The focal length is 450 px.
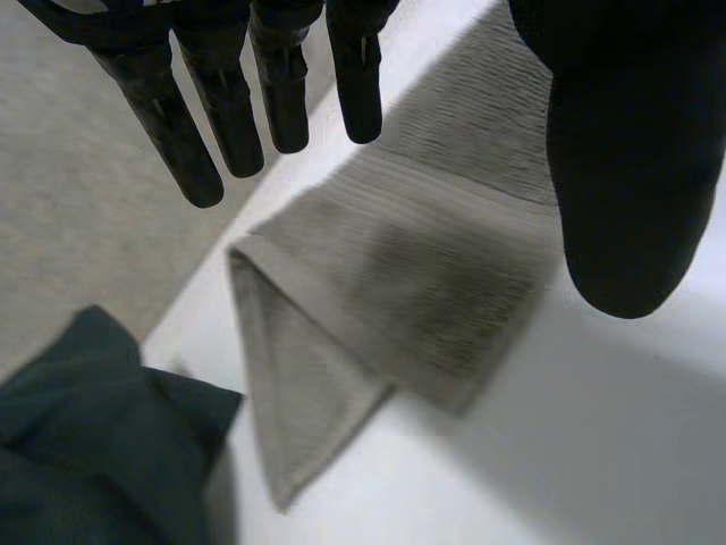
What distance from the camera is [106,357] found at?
307mm

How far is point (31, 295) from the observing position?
0.597m

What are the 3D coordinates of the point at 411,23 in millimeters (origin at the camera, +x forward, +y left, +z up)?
(591, -63, 338)

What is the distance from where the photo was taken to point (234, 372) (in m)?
0.358

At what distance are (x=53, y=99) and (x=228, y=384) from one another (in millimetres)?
489

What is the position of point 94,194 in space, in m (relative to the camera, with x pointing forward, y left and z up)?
(0.614, 0.374, 0.113)

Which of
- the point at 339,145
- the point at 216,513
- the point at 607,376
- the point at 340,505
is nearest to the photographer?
the point at 607,376

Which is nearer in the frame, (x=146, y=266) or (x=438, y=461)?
(x=438, y=461)

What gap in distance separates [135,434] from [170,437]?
0.058ft

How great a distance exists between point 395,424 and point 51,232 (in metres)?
0.599

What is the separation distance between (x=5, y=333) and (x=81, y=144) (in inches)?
10.71

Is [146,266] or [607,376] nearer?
[607,376]

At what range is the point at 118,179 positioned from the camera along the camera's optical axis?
0.625m

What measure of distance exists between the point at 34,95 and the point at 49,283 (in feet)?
0.802

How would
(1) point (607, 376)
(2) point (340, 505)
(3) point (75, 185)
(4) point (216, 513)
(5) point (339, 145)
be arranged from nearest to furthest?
1. (1) point (607, 376)
2. (2) point (340, 505)
3. (4) point (216, 513)
4. (5) point (339, 145)
5. (3) point (75, 185)

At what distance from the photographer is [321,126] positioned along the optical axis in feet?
2.054

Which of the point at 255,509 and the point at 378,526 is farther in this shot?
the point at 255,509

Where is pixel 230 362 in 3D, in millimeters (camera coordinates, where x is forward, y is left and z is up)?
(372, 111, -72)

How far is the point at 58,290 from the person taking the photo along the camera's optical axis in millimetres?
611

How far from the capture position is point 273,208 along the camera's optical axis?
1.803ft

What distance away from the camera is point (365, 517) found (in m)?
0.192

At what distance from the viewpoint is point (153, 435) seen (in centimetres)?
23.3

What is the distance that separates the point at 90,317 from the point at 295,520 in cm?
24.7
